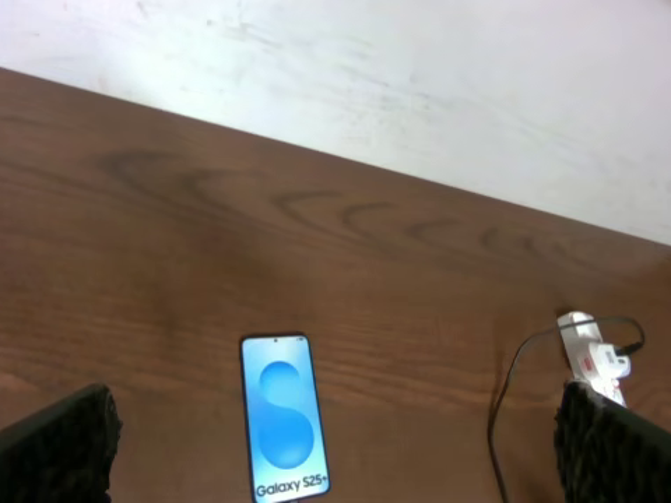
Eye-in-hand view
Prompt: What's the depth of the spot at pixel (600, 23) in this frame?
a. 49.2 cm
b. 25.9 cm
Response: a

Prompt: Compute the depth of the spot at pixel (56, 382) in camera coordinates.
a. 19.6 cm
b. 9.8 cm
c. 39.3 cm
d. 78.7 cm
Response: c

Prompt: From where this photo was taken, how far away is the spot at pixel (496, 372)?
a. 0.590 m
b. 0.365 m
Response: a

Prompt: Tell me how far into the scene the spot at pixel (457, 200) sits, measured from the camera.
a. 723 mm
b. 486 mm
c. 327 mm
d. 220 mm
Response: a

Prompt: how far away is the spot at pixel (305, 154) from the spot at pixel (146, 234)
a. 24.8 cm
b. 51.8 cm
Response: a

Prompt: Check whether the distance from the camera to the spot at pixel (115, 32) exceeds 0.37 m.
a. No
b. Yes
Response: b

